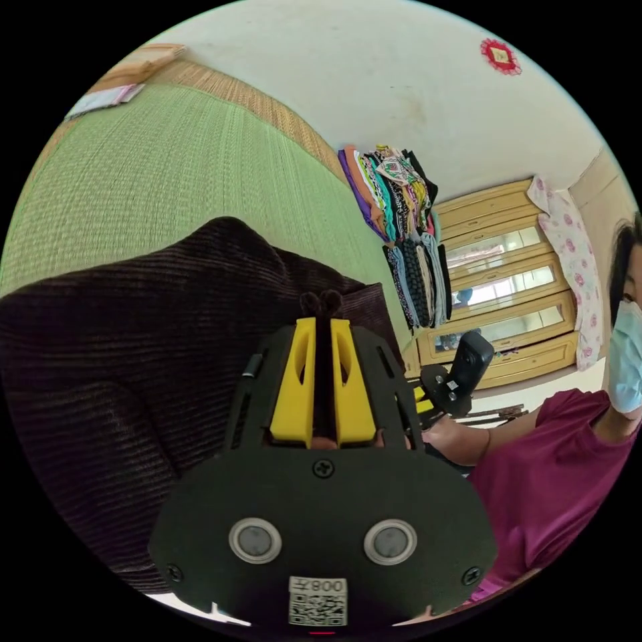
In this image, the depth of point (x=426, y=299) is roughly ninety-one centimetres.
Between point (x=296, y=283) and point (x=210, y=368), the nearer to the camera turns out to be point (x=210, y=368).
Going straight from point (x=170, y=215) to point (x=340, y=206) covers sixty-one centimetres.
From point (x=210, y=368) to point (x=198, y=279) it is nine centimetres.
